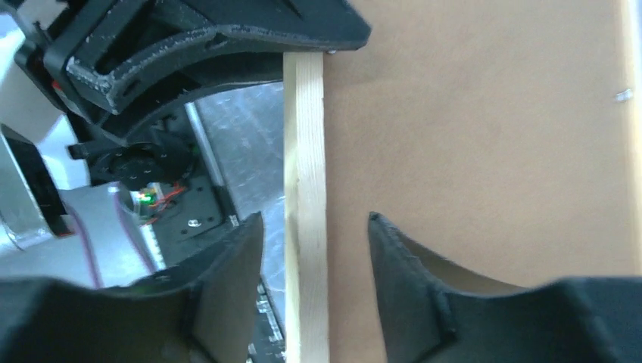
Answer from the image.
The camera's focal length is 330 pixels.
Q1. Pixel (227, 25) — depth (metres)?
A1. 0.116 m

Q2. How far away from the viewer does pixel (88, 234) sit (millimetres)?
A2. 446 mm

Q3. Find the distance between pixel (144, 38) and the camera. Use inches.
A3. 4.2 in

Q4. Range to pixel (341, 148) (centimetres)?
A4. 17.4 cm

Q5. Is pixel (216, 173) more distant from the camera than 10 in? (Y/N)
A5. Y

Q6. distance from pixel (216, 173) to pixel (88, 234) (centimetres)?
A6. 21.0 cm

